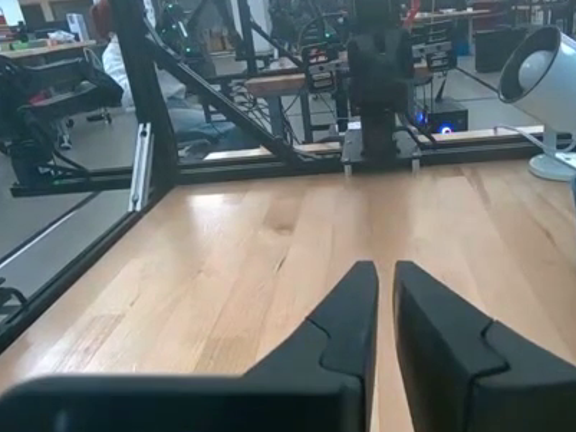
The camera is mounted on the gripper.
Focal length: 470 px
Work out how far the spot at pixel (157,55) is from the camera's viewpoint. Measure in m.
0.745m
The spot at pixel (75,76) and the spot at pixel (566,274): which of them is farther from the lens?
The spot at pixel (75,76)
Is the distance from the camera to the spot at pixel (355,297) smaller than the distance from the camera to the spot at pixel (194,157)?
Yep
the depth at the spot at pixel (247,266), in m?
0.510m
